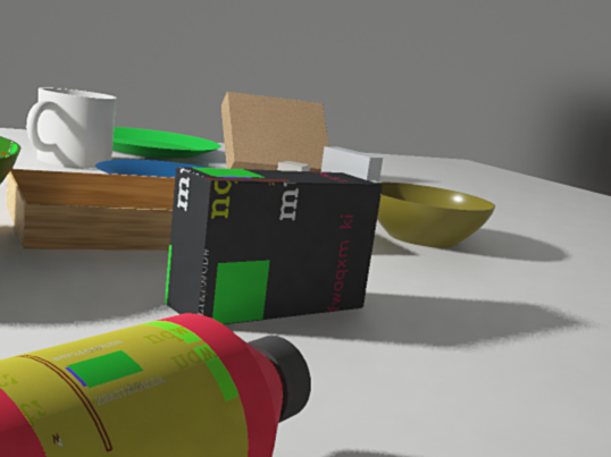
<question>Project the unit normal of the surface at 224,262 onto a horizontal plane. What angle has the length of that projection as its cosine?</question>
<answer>0°</answer>
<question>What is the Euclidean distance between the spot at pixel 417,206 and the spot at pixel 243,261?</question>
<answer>0.255 m</answer>
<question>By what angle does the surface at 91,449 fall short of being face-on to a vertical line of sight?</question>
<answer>53°</answer>
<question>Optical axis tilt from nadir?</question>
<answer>78°</answer>
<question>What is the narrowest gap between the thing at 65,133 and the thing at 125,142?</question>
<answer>0.042 m</answer>
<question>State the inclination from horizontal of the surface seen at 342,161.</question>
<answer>90°</answer>
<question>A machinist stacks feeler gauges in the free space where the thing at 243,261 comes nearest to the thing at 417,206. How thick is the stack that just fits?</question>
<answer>0.158 m</answer>
